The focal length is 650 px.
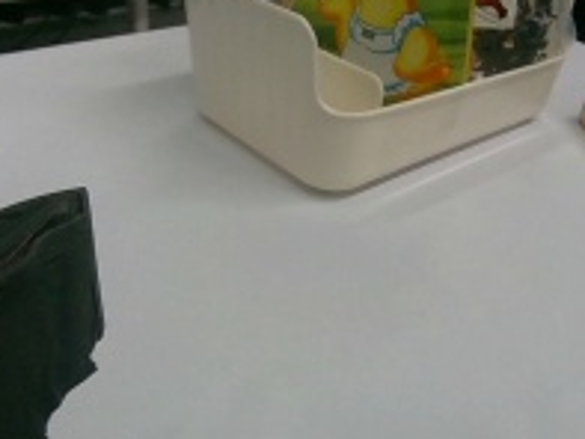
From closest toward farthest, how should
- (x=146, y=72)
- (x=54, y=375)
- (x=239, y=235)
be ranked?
(x=54, y=375) → (x=239, y=235) → (x=146, y=72)

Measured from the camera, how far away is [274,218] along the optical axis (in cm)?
31.4

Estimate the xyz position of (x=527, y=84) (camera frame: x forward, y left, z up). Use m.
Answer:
(0.389, -0.147, 0.084)

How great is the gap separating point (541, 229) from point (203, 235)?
0.171 meters

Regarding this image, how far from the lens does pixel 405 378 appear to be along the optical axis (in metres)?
0.236

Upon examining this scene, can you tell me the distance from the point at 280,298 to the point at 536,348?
0.344ft

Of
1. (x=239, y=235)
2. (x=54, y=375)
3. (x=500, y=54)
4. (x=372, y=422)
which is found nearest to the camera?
(x=54, y=375)

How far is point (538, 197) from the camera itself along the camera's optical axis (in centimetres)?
35.0

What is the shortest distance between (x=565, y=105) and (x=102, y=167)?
0.330m

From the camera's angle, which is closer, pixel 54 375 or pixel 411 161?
pixel 54 375

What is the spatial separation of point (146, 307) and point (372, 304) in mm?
90

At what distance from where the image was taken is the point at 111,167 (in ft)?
1.120

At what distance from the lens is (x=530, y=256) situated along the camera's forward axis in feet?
0.996

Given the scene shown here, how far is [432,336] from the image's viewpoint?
25.5 cm

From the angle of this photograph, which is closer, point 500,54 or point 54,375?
point 54,375

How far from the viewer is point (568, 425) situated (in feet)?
0.730

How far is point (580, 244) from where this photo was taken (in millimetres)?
315

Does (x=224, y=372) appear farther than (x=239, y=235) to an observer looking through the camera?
No

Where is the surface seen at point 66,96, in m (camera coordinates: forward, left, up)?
(0.404, 0.137, 0.076)

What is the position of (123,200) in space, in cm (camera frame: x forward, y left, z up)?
(31.7, 8.0, 1.0)

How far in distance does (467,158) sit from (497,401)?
0.605 feet

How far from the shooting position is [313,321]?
0.842 ft

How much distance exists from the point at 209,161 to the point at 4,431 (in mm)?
287
